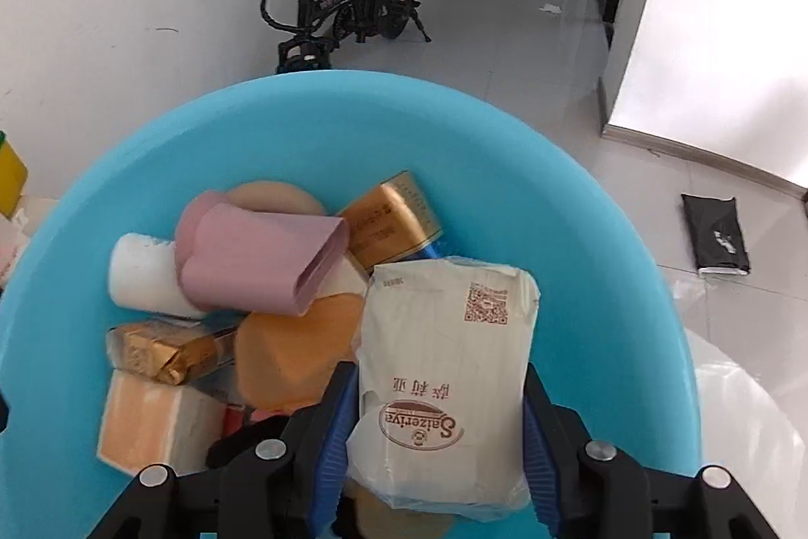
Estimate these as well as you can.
<question>The white tissue pack located at x=446, y=387 doesn't move. Which way, right or left, does the pink cup located at x=259, y=260 need to travel in the image to reach it?</question>
<answer>Right</answer>
<question>width of the white tissue pack located at x=446, y=387 less than 2 cm?</question>
<answer>No</answer>
<question>Which way in the image, up or down, should the robot move the white tissue pack located at x=446, y=387 to put it at the pink cup located at x=259, y=260?</question>
<answer>Up</answer>
